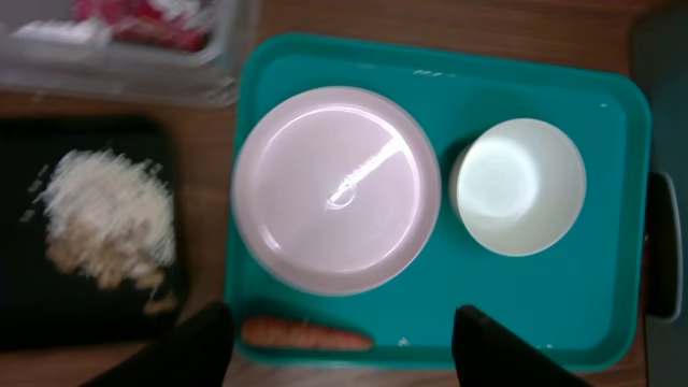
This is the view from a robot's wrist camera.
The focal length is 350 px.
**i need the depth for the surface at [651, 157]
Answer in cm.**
36 cm

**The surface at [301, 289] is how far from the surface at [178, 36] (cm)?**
25 cm

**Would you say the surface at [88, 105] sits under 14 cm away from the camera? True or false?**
false

